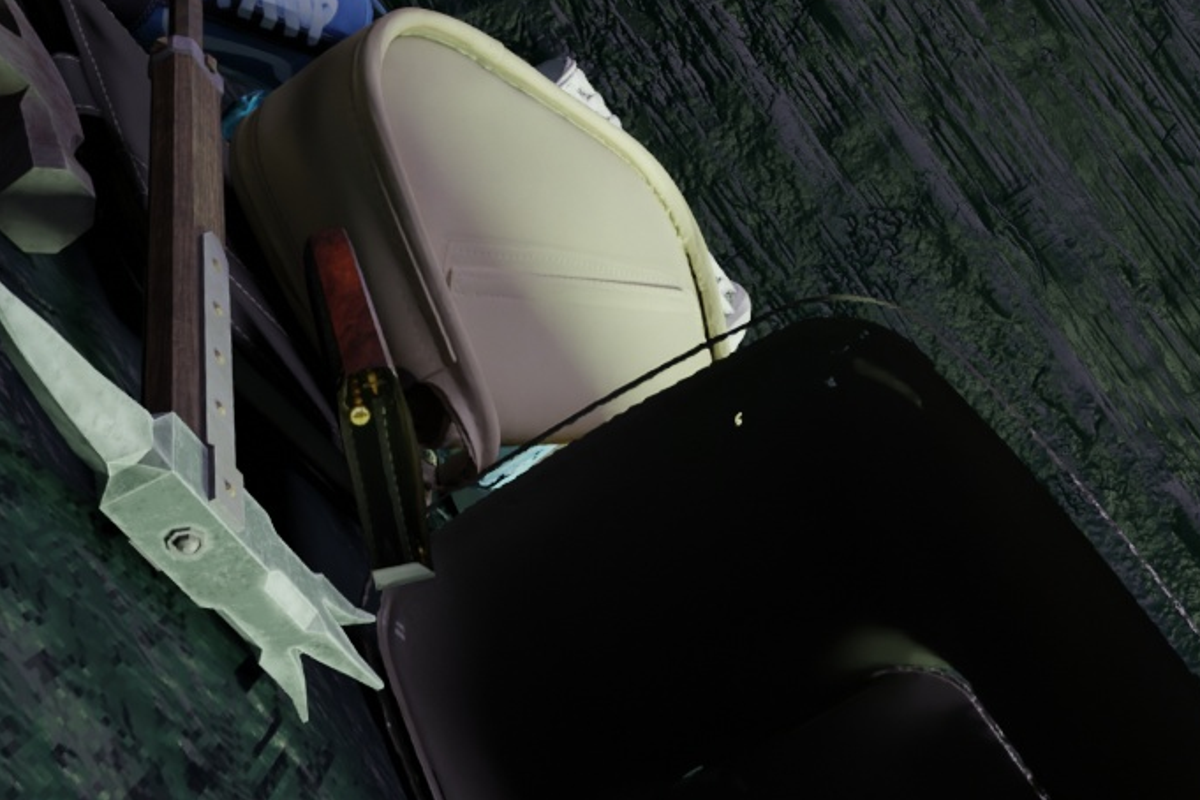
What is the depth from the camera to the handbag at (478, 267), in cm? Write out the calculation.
Edge pixels: (355, 35), (588, 406)
Real size across the line of sight ≈ 18.2 cm
Apparent size = √((588 - 355)² + (406 - 35)²) = 438 px
Focal length ≈ 1620 px
Distance = focal length × real size / apparent size = 1620 × 18.2 / 438 = 67.3 cm
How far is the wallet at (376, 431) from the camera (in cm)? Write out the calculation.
Edge pixels: (330, 231), (414, 579)
Real size across the line of sight ≈ 11.0 cm
Apparent size = √((414 - 330)² + (579 - 231)²) = 358 px
Distance = focal length × real size / apparent size = 1620 × 11.0 / 358 = 49.8 cm
